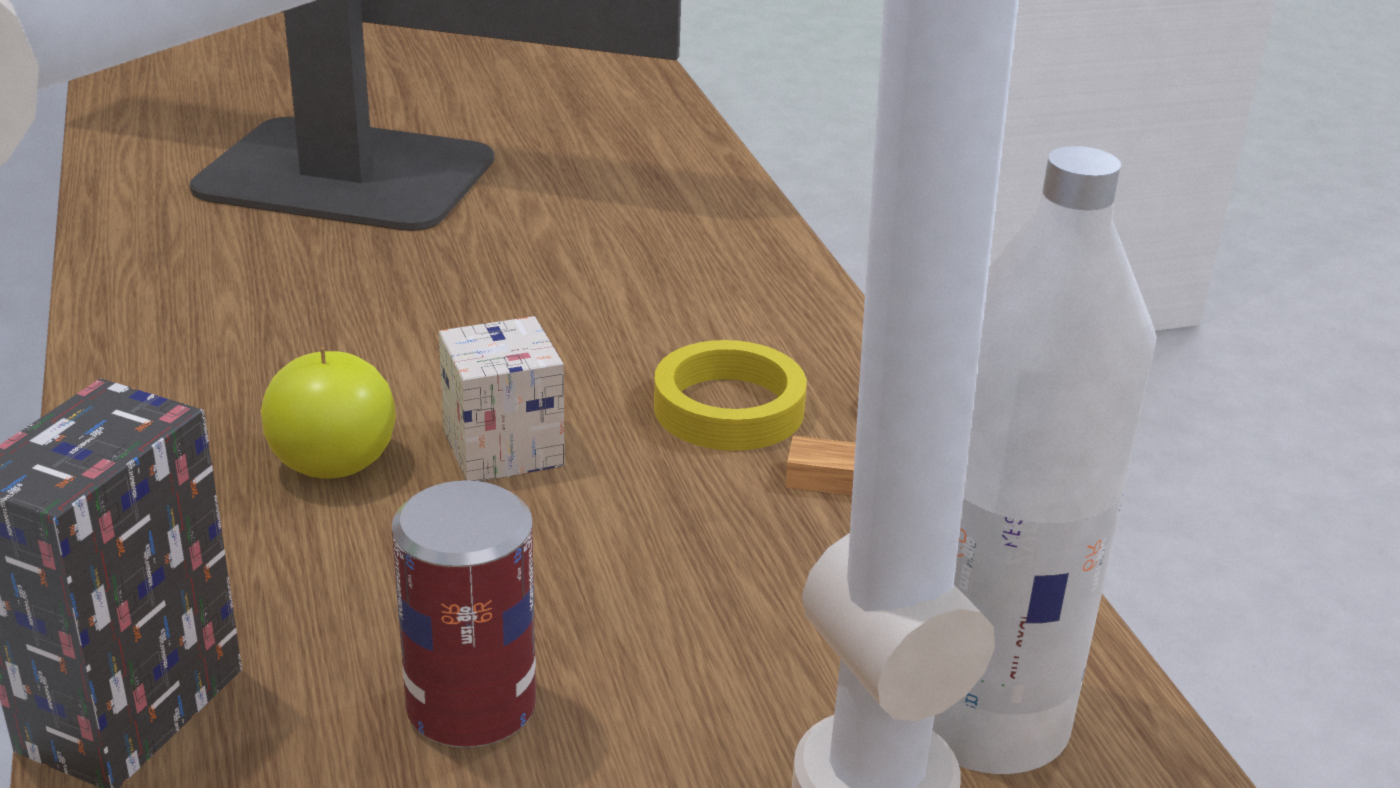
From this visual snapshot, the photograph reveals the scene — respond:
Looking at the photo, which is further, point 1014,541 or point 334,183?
point 334,183

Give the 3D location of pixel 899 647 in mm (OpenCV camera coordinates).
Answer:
(83, 105, 668)

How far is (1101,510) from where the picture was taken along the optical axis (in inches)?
28.53

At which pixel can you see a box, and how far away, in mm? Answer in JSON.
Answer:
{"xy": [502, 398], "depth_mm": 969}

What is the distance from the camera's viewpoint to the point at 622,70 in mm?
1608

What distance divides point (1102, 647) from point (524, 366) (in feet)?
1.221

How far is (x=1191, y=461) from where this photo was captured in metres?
2.439

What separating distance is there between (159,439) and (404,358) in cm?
39.0

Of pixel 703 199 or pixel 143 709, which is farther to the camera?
pixel 703 199

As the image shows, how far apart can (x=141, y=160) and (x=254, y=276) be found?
24.9cm

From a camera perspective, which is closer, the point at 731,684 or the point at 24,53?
the point at 24,53

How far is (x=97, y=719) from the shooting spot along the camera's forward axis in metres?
0.740

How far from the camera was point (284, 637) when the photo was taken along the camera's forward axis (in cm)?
86.6

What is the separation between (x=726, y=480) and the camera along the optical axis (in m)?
1.007

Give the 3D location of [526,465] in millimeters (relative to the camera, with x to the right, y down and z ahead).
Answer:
(-108, 45, 1001)

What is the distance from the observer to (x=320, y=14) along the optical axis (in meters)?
1.264

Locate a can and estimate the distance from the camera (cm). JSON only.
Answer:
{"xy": [466, 612], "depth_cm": 75.0}

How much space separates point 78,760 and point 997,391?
1.524 feet

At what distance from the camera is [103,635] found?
72.9 cm
